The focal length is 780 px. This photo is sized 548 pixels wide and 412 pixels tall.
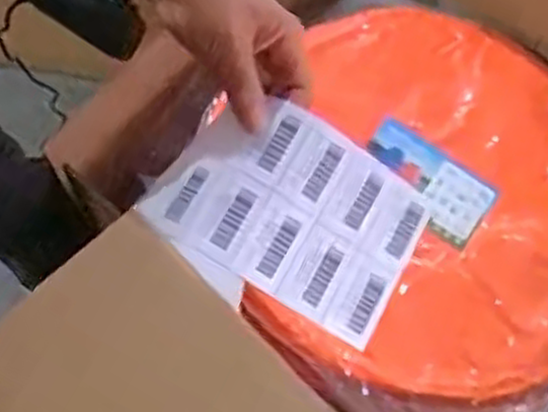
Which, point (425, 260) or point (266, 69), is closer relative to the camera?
point (266, 69)

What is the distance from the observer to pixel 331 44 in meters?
1.122

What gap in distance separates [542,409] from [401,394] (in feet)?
0.510

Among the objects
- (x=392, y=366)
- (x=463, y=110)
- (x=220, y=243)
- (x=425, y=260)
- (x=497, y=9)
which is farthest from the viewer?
(x=497, y=9)

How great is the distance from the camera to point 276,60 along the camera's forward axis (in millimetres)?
472

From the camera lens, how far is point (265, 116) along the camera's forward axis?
454 mm

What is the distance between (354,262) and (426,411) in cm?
46.2

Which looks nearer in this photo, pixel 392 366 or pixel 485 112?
pixel 392 366

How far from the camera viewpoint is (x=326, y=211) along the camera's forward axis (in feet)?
1.502

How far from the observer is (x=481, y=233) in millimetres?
988

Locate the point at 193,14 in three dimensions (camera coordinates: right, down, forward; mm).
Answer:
(-47, -111, 454)

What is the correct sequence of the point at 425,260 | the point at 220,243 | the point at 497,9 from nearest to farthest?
1. the point at 220,243
2. the point at 425,260
3. the point at 497,9

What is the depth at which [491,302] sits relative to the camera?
0.937 meters

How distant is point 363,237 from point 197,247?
9.8cm

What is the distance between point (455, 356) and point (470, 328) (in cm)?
4.6

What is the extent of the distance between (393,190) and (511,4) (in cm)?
79.0

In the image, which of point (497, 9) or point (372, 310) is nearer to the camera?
point (372, 310)

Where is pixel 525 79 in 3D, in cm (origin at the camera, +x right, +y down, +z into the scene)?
(34.4, -17.3, 107.3)

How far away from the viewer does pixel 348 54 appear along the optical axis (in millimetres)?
1118

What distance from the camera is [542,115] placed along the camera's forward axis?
105.3cm

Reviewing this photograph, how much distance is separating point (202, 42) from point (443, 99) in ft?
2.234

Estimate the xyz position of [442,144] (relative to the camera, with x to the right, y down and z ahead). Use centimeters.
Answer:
(22.5, -8.2, 104.6)

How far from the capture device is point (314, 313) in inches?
17.71
